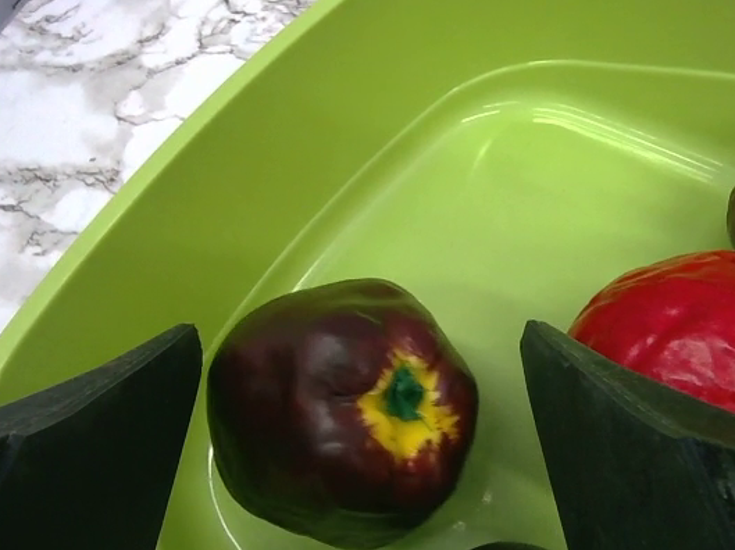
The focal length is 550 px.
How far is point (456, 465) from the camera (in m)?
0.133
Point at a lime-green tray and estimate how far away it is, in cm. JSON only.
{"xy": [491, 11], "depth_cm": 21.1}
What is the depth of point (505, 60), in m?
0.227
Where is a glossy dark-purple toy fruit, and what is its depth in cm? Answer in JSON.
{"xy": [339, 407], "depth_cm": 12.6}
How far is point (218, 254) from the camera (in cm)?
19.2
